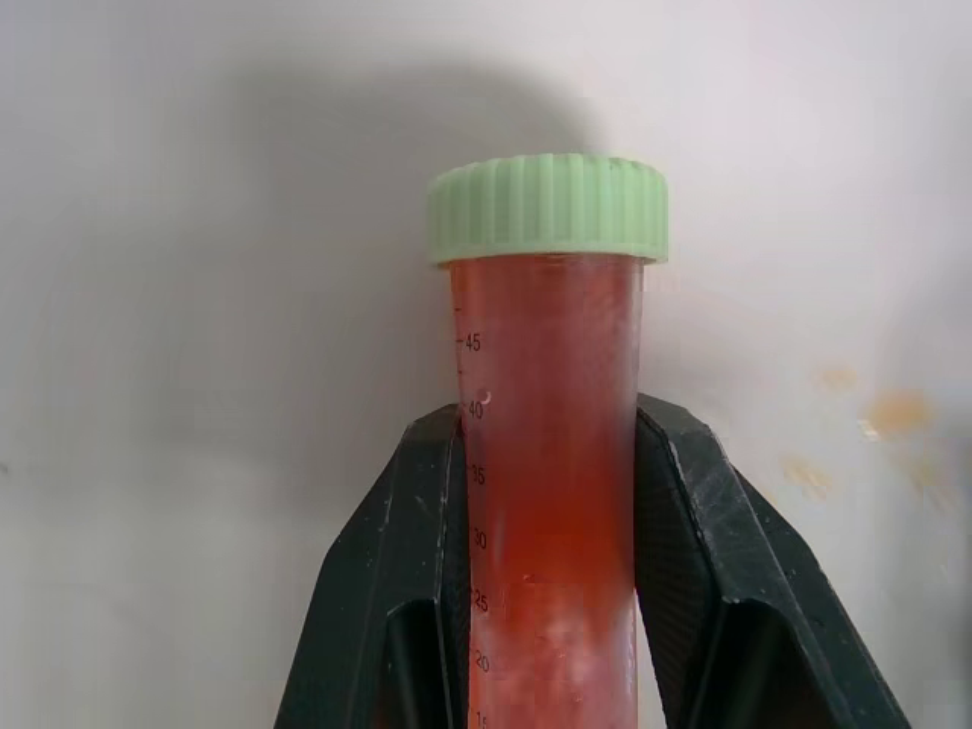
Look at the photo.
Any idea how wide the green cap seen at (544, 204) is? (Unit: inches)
About 0.5 inches.

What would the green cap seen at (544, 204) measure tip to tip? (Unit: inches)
About 1.2 inches.

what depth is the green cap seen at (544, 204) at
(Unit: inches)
About 2.8 inches.

